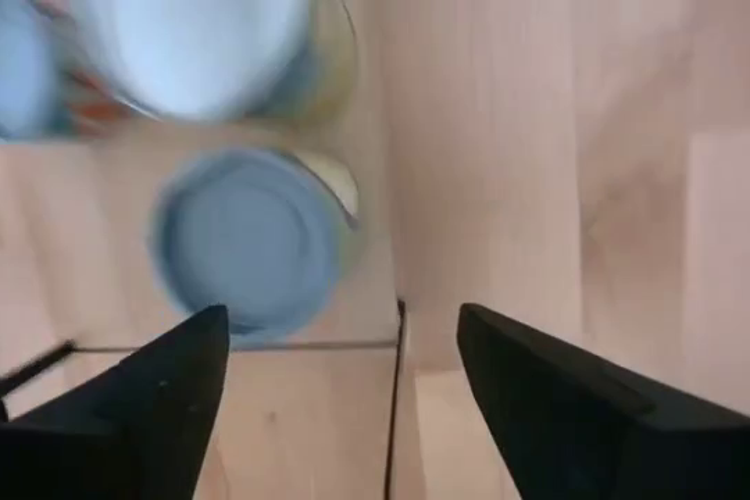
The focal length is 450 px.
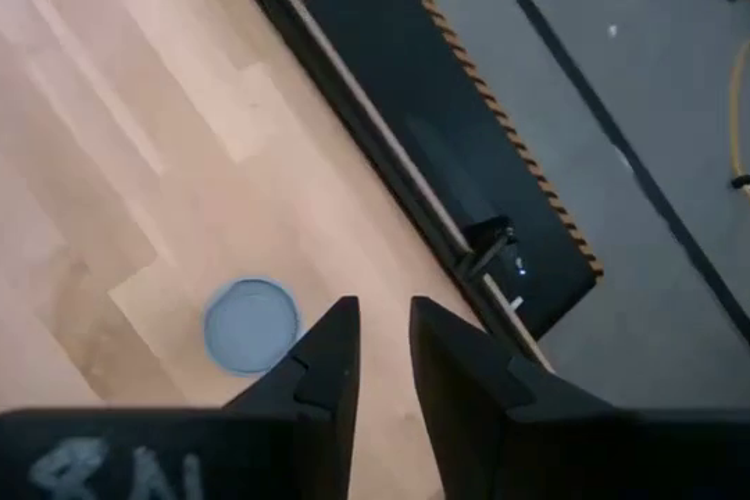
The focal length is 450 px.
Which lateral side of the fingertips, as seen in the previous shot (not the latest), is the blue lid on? left
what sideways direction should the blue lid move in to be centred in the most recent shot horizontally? right
